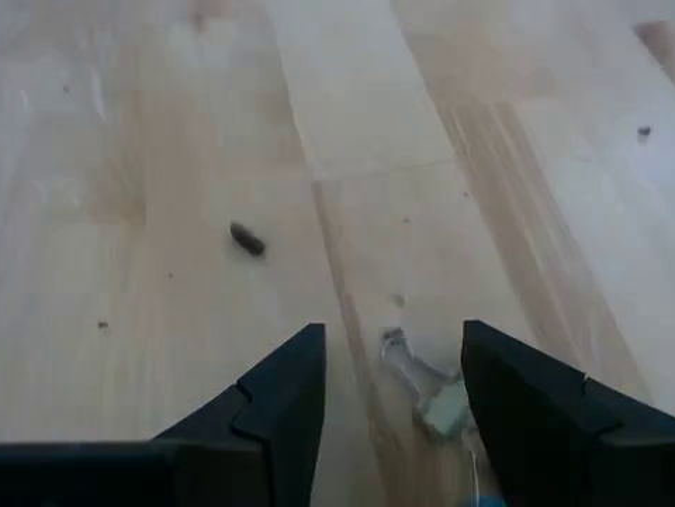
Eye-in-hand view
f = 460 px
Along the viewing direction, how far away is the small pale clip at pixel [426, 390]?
4.2 in

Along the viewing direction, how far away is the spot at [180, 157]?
5.2 in

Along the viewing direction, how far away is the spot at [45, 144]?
5.2 in

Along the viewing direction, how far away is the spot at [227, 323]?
4.4 in

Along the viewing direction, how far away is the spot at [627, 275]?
4.8 in

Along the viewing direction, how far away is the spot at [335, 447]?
3.9 in

